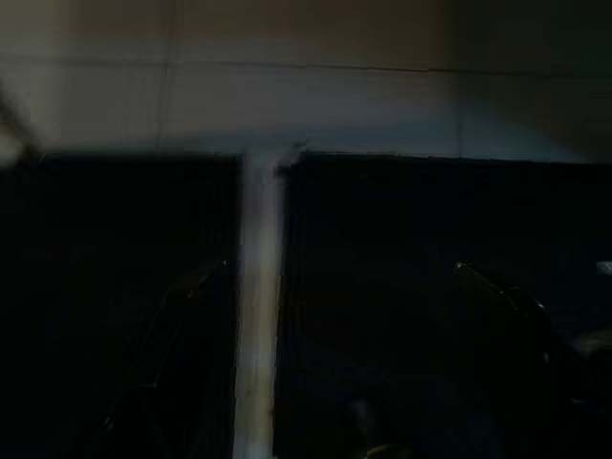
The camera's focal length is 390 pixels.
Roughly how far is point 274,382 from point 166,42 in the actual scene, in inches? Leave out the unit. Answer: 18.0
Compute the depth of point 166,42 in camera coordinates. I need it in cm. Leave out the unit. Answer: 51.8
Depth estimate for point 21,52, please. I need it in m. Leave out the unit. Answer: 0.505
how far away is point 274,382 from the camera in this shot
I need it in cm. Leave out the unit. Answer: 45.0
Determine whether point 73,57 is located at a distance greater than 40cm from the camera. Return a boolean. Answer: True
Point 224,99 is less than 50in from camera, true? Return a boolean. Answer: True
